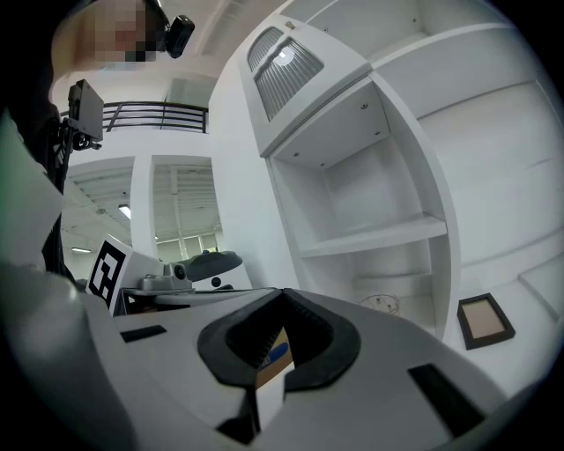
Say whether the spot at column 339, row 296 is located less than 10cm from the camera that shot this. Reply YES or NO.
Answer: NO.
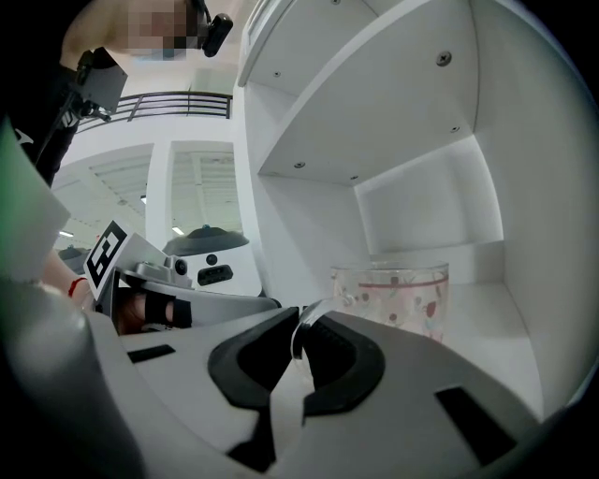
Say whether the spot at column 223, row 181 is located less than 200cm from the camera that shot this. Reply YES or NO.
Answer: NO.
